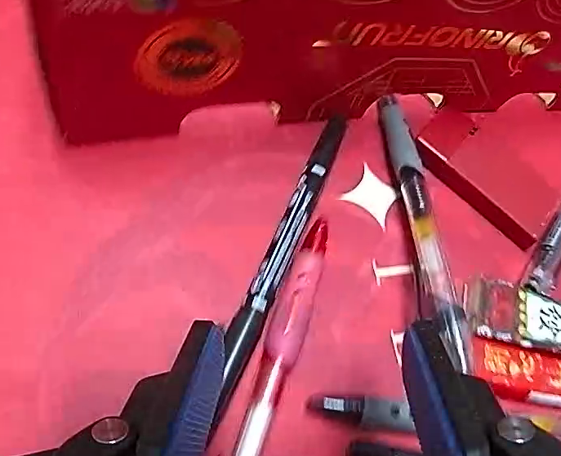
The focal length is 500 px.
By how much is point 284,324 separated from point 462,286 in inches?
2.74

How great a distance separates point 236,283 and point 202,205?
0.100 ft

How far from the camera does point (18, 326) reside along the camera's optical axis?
0.463 feet

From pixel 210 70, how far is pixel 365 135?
74mm

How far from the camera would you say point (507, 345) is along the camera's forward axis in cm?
16.1

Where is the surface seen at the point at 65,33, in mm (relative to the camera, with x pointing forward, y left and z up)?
(129, 63, 56)

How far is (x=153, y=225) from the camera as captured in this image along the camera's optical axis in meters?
0.166

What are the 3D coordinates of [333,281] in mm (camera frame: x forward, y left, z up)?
(170, -18, -18)

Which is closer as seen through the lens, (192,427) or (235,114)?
(192,427)

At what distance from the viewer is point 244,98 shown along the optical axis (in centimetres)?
17.8

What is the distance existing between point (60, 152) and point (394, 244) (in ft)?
0.421

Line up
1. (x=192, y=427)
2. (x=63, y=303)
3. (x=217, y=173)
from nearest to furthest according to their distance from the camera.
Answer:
1. (x=192, y=427)
2. (x=63, y=303)
3. (x=217, y=173)

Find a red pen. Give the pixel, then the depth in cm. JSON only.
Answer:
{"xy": [280, 346], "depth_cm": 15.5}

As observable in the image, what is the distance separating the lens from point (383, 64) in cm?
17.7

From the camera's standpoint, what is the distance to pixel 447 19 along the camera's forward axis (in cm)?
15.9

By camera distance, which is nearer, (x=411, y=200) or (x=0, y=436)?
(x=0, y=436)

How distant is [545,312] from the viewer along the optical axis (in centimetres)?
16.9

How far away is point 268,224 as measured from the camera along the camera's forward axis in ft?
0.574
